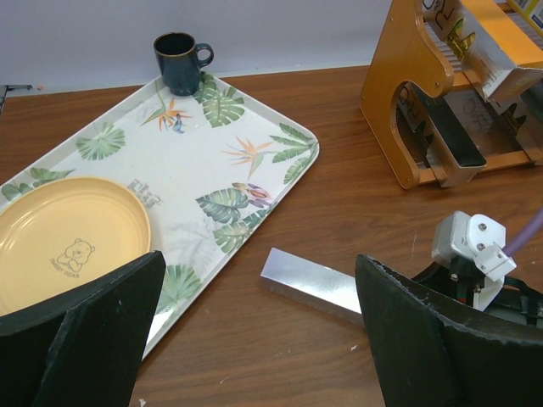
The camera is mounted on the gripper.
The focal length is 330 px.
Question: Which one is farther, camera-wise: point <402, 326> or point <187, 364>?
Answer: point <187, 364>

Question: What's nearer the camera in this picture, point <269, 172> or point <45, 76>?
Answer: point <269, 172>

Question: How far is point <100, 315> to point <269, 172>, in cm?
Answer: 39.7 cm

